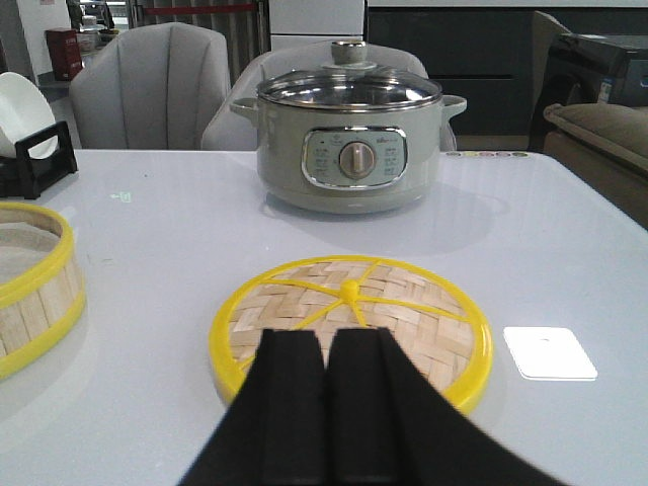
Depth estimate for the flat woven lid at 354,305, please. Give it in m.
0.384 meters.
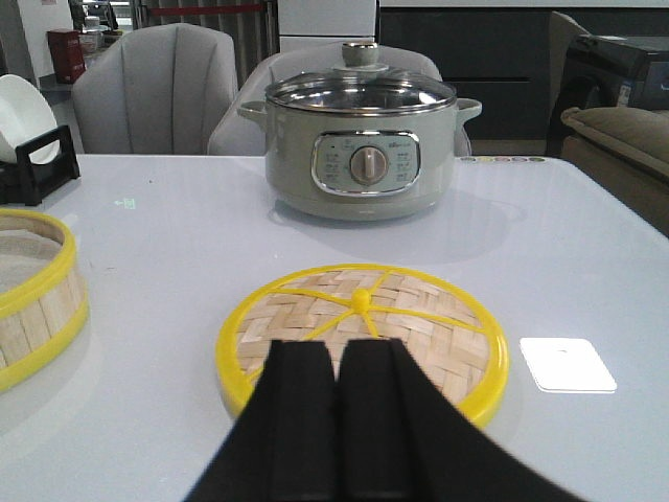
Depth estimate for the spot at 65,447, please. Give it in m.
0.324 meters.
